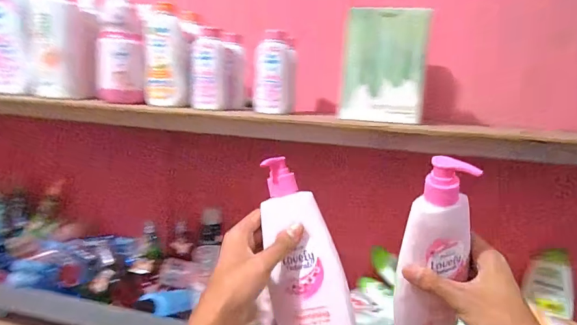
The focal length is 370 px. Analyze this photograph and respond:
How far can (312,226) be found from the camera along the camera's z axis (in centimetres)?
39.4

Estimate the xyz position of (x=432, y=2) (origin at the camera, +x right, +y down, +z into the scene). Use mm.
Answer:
(293, -325, 755)

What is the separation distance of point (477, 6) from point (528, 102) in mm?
210

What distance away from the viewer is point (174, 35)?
1.852 feet

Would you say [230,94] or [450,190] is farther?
[230,94]

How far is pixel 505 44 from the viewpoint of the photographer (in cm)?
71.3

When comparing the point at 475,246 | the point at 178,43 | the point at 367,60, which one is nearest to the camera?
the point at 475,246

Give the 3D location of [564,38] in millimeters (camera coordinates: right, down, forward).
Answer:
(481, -215, 646)

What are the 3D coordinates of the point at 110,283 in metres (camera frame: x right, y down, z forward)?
(-0.307, 0.209, 0.639)

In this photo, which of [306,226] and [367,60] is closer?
[306,226]

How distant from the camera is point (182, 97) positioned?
1.883 feet

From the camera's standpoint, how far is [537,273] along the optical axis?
63.6cm

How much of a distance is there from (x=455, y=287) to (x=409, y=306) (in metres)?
0.063

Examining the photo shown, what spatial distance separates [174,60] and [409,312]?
0.473 meters

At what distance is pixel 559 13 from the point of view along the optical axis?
2.099 feet

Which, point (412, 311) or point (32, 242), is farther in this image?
point (32, 242)

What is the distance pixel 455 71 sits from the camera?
0.783 m

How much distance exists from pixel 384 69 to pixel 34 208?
836 millimetres

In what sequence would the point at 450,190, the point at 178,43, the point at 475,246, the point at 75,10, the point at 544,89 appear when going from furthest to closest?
1. the point at 544,89
2. the point at 75,10
3. the point at 178,43
4. the point at 475,246
5. the point at 450,190

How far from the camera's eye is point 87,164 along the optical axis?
36.80 inches

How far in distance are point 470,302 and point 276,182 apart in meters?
0.224

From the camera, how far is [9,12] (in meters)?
0.608
